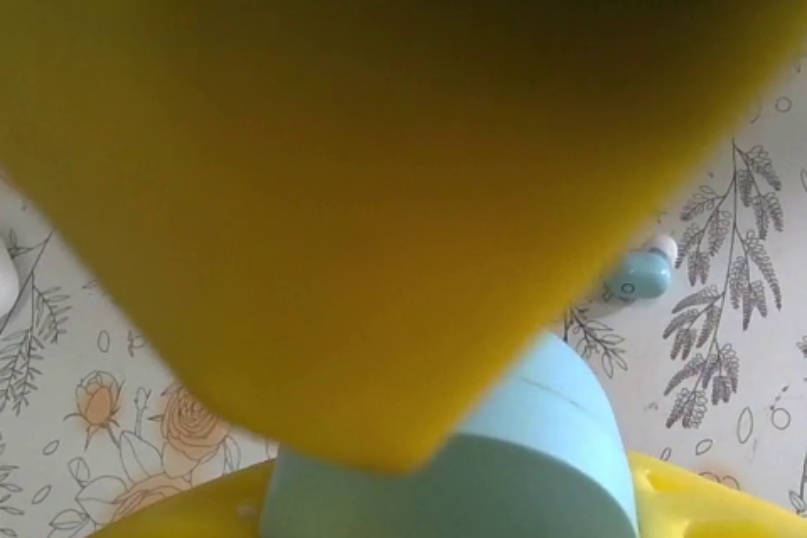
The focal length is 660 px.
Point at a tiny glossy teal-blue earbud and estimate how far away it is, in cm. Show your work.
Pixel: (644, 274)
Edges: (622, 297), (674, 245)
Span in the image = sqrt((674 - 622)**2 + (297 - 245)**2) = 74 px
Real span ~ 2.6 cm
Distance from the camera = focal length * real span / span in the image = 660 * 2.6 / 74 = 23.2 cm
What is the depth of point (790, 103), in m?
0.245
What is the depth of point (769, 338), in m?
0.214
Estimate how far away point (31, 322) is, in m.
0.248
